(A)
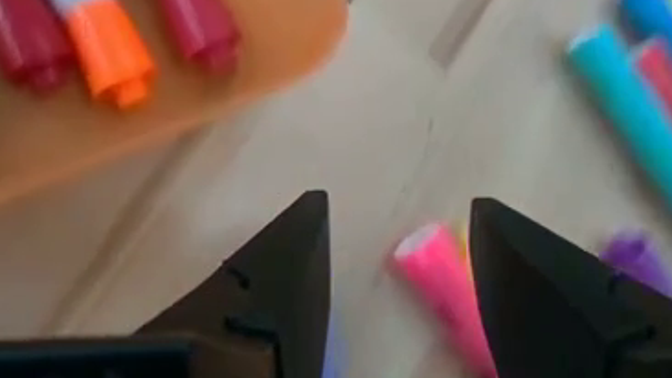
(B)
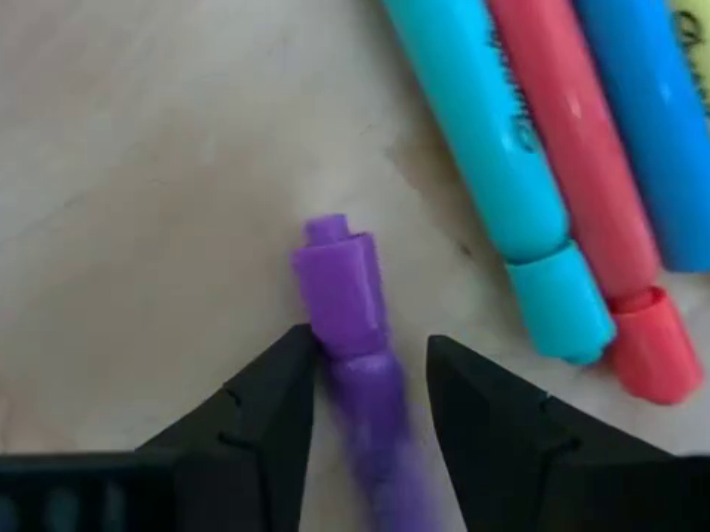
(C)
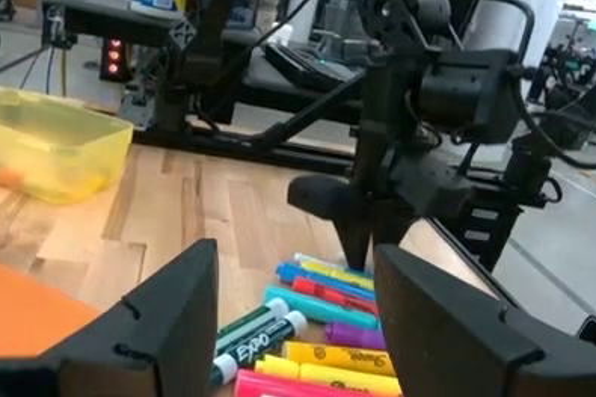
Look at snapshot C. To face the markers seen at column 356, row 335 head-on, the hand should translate 2.5 inches to the right and 7.3 inches down.
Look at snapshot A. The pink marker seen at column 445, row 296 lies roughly 3.3 inches from the fingertips.
